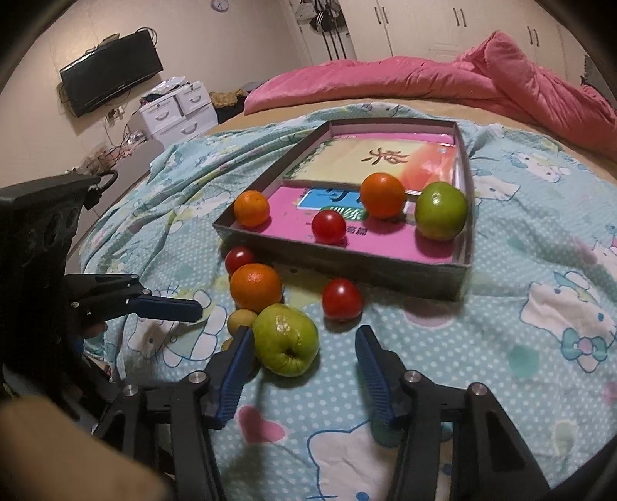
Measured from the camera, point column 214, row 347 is 6.3 inches away.
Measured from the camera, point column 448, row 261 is 6.0 inches away.
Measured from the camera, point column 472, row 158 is 9.2 inches away.
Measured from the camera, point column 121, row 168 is 38.0 inches away.
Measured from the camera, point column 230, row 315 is 6.4 inches away.
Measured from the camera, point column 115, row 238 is 12.6 inches away.
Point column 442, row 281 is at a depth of 5.1 inches.
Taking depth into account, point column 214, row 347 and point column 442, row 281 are 6.4 inches apart.
